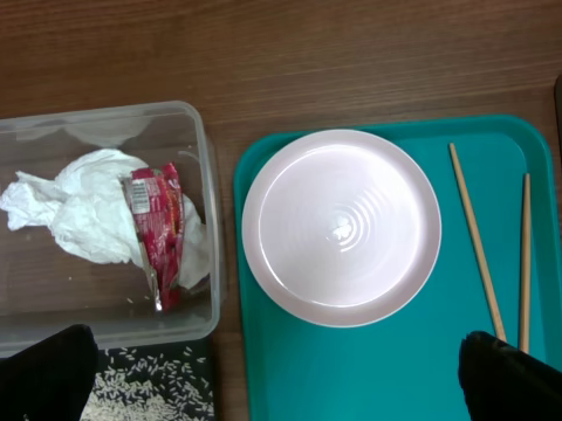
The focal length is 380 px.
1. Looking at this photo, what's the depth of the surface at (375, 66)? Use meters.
It's 0.389 meters away.
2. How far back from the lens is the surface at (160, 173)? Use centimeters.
35.5 centimeters or so.
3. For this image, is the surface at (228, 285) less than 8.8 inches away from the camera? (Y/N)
N.
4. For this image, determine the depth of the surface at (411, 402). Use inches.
It's roughly 14.6 inches from the lens.
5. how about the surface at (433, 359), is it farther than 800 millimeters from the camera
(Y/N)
N.
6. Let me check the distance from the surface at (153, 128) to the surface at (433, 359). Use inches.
~13.6 inches
